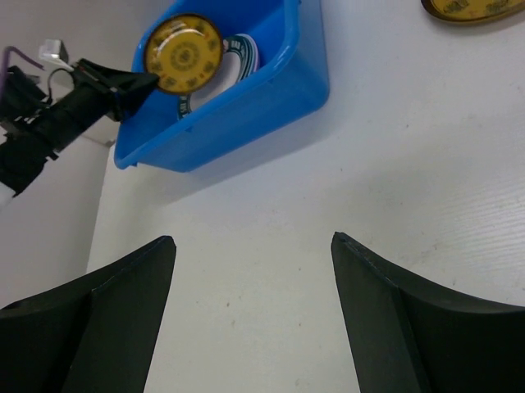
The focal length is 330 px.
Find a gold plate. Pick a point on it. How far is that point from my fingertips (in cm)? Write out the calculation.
Where the fingertips would meet: pixel (252, 240), depth ≈ 14.9 cm
Gold plate: pixel (183, 52), depth ≈ 54.5 cm
Forward = object depth - fingertip depth = 54.5 - 14.9 = 39.6 cm
Right of the fingertips ≈ -13.1 cm
Down from the fingertips ≈ -26.7 cm
Distance = √(forward² + right² + down²) = √(39.6² + (-13.1)² + (-26.7)²) = 49.5 cm
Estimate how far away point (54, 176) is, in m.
0.888
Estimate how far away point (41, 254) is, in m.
0.816
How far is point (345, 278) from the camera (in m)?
0.125
